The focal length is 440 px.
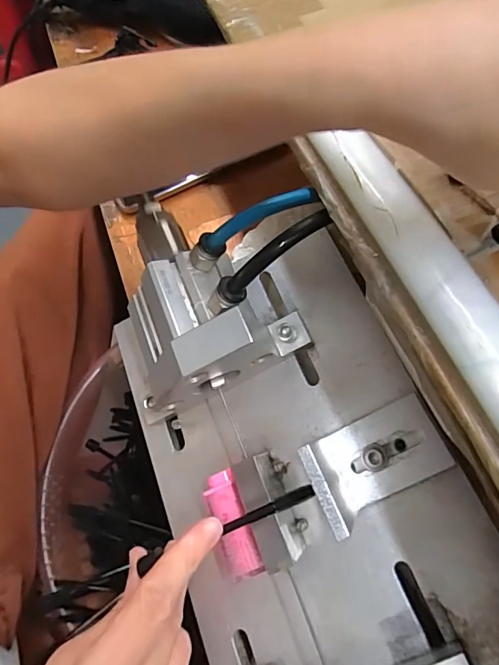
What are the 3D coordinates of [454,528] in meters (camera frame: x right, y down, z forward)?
(0.099, 0.091, 0.231)

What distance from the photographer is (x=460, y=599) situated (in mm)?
226

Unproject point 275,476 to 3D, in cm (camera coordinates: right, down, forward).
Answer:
(1.4, 7.3, 25.3)

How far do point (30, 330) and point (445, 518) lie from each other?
0.383m

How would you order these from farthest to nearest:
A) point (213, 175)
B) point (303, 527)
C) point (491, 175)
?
1. point (213, 175)
2. point (303, 527)
3. point (491, 175)

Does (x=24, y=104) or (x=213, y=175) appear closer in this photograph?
(x=24, y=104)

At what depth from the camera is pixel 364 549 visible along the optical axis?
0.786ft

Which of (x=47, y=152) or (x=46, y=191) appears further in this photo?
(x=46, y=191)

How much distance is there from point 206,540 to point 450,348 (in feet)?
0.463

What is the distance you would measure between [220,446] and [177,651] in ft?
0.301

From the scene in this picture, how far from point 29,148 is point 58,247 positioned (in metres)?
0.253

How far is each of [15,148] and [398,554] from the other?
26.9cm

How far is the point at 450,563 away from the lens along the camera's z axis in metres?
0.229

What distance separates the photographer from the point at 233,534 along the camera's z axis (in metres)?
0.236

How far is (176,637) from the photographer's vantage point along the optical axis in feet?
0.702

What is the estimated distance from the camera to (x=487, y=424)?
0.528 feet

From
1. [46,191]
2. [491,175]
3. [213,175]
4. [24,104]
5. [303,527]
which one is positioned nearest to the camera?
[491,175]

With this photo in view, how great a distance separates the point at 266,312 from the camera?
0.900ft

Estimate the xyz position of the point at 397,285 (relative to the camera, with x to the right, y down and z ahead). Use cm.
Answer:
(6.1, -2.1, 17.9)

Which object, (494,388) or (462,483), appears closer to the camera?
(494,388)

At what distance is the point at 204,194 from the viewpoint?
36.9cm

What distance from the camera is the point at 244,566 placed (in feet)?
0.772

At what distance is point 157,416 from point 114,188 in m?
0.134
